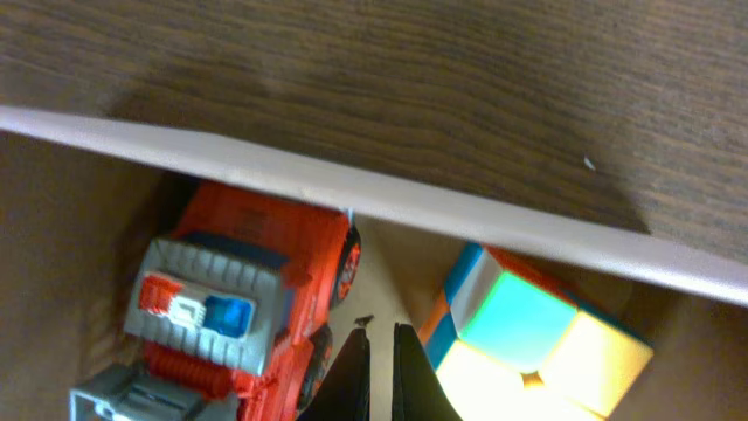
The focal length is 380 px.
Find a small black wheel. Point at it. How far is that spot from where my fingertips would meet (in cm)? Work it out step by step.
Where the fingertips would meet: pixel (369, 348), depth ≈ 9.5 cm
Small black wheel: pixel (352, 247), depth ≈ 14.2 cm
Forward = object depth − fingertip depth = 14.2 − 9.5 = 4.7 cm
Right of the fingertips ≈ -0.7 cm
Down from the fingertips ≈ -2.1 cm
Straight-line distance = √(forward² + right² + down²) = √(4.7² + (-0.7)² + (-2.1)²) = 5.2 cm
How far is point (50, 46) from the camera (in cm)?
17.0
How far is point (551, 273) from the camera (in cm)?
15.4
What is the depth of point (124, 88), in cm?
16.8
